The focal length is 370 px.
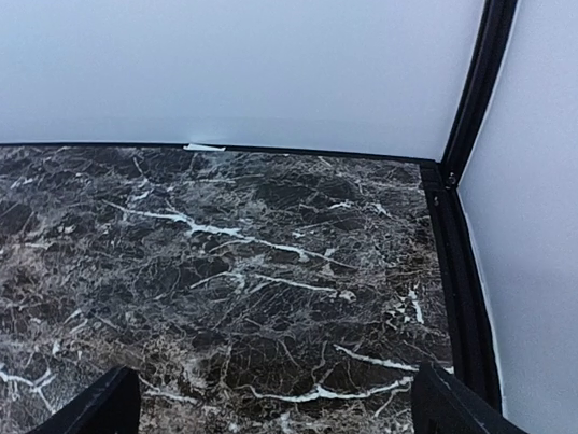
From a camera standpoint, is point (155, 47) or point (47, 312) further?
point (155, 47)

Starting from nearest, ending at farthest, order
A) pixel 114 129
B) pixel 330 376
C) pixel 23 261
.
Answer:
1. pixel 330 376
2. pixel 23 261
3. pixel 114 129

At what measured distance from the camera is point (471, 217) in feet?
1.535

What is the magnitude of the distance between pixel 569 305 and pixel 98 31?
0.625 m

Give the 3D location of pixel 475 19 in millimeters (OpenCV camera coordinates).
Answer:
(231, -238, 369)

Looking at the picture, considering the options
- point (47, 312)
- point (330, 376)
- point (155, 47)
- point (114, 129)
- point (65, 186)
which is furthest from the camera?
point (114, 129)

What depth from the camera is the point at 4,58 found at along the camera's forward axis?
17.45 inches

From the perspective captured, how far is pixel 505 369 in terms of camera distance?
12.83 inches

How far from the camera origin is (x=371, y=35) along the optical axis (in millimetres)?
404

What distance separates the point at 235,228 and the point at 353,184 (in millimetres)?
163

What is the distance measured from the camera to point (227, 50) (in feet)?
1.433

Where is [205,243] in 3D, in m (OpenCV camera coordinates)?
(-0.093, 0.030, 0.402)

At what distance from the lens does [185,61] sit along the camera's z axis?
17.76 inches

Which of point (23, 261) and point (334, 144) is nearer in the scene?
point (23, 261)

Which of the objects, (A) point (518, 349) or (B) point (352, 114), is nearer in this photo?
(A) point (518, 349)

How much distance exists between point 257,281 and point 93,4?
418 mm

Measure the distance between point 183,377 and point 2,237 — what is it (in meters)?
0.334

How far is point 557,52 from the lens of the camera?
265 millimetres

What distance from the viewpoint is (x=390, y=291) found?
1.191ft

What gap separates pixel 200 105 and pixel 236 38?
0.117 metres

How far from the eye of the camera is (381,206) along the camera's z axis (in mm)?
443

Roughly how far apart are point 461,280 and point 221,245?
0.894 ft

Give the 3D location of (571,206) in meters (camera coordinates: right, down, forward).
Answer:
(0.247, -0.007, 0.258)
